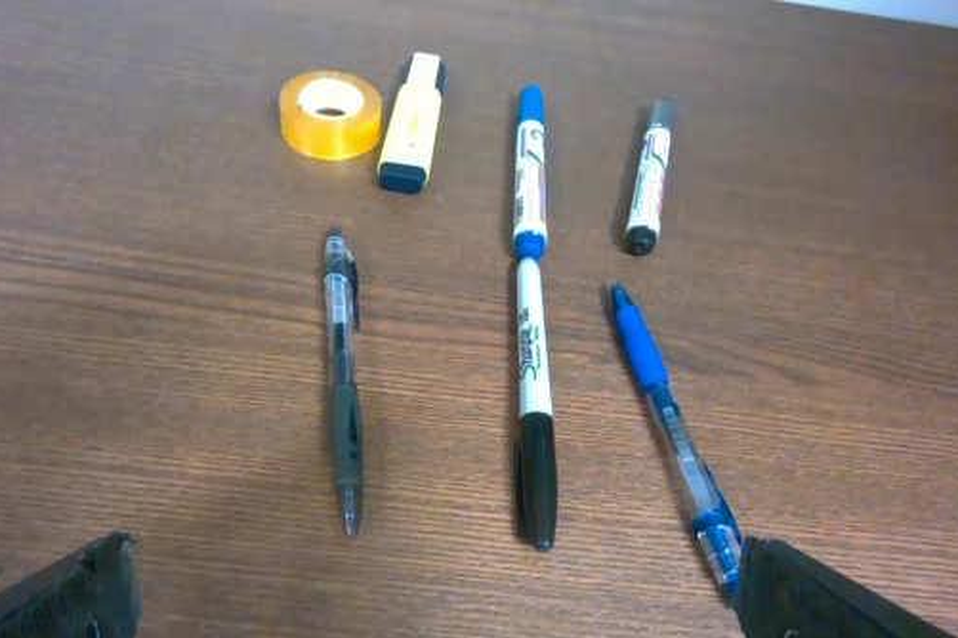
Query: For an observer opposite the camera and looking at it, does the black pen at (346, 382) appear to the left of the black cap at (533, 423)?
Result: no
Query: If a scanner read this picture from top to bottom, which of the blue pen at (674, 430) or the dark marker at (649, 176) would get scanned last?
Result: the blue pen
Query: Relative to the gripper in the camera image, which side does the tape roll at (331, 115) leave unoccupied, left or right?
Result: right
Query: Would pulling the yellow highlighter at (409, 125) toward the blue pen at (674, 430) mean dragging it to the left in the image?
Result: no
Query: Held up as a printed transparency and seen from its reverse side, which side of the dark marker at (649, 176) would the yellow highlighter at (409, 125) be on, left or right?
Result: right
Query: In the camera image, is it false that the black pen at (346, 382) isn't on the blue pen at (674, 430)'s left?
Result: yes
